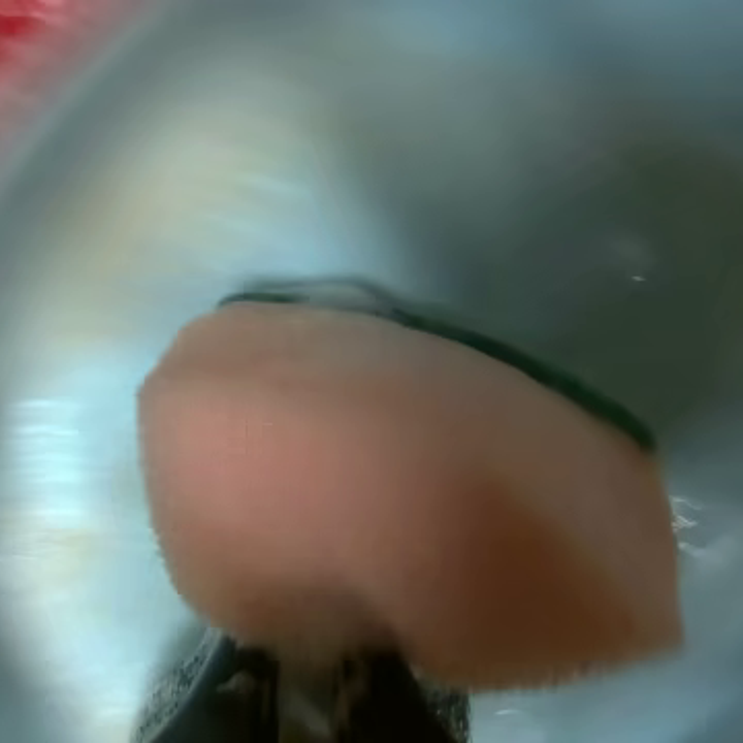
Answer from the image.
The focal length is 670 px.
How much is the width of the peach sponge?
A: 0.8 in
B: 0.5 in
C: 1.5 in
C
